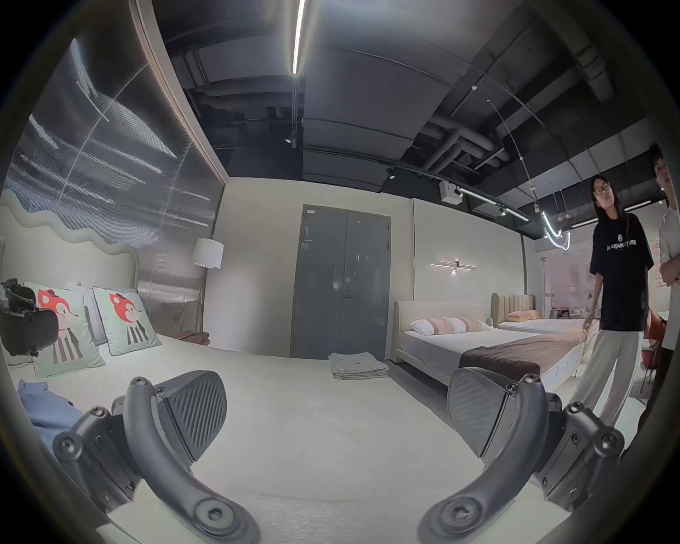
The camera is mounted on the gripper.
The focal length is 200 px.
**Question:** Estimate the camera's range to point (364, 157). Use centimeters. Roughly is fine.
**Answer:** 235 cm

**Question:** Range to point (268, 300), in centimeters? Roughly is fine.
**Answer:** 273 cm

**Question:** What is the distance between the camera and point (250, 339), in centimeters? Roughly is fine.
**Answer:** 261 cm

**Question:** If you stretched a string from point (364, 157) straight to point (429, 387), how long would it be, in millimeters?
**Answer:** 2918 mm

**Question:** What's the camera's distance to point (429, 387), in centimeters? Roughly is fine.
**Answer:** 186 cm

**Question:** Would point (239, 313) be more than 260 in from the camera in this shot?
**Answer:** no

